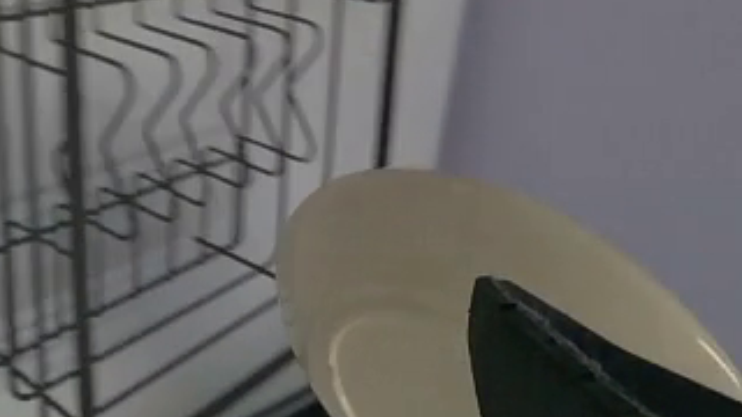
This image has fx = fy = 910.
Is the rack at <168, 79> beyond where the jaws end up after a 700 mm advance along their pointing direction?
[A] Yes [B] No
[B]
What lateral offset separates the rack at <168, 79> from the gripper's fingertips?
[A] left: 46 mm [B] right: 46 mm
[A]
